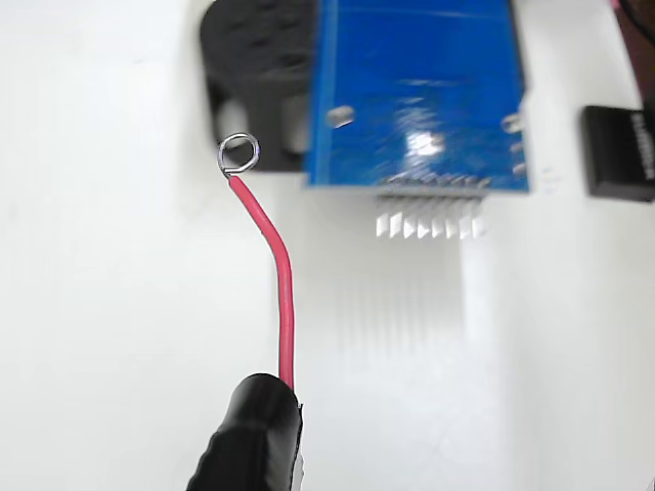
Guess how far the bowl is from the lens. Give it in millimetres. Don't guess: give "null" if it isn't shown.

null

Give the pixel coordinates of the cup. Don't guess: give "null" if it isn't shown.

null

